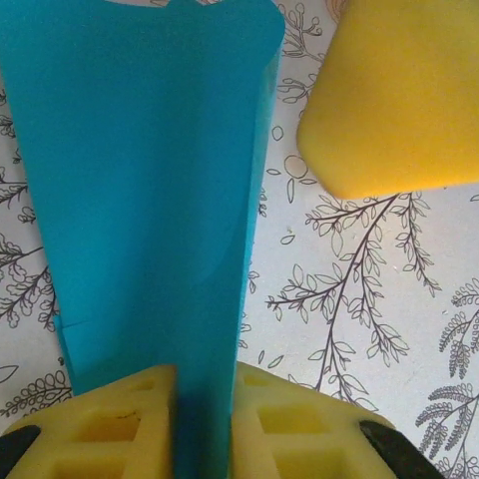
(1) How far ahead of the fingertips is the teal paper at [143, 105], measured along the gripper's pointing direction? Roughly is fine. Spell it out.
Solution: Six centimetres.
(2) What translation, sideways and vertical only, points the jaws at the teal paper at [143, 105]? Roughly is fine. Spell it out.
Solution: Two centimetres left, six centimetres up.
